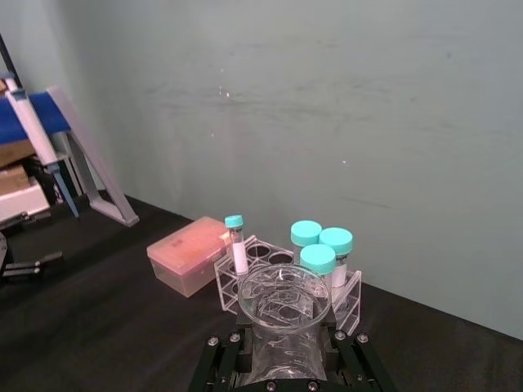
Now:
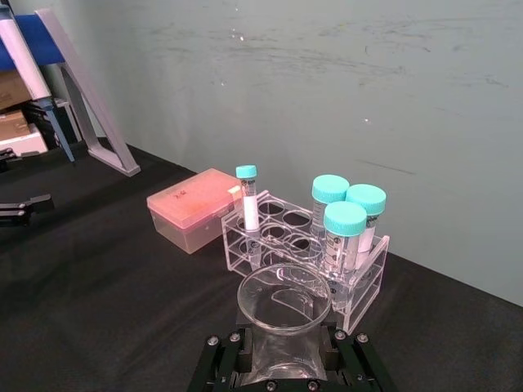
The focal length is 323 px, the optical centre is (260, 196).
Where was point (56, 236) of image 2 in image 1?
[64, 288]
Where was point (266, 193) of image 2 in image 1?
[254, 237]
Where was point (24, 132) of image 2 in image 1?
[24, 185]
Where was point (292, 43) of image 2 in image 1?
[273, 98]
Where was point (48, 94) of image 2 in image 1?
[55, 158]
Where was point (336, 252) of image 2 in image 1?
hidden
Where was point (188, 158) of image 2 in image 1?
[183, 206]
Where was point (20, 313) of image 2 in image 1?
[32, 363]
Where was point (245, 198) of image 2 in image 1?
[234, 245]
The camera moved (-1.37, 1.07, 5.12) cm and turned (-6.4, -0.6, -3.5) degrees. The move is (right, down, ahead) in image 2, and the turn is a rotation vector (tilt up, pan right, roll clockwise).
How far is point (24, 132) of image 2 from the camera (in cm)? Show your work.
Match in image 1: (24, 185)
Lens distortion: small
Without the rotation = (24, 185) rotated by (6.4, 0.6, 3.5) degrees = (28, 134)
Parallax in x = 28 - 24 = 4 px, too small to triangulate
Depth by eye ≈ 152.1 cm
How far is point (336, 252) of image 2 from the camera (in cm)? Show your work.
Match in image 1: hidden, so can't triangulate
Depth by eye ≈ 26.8 cm
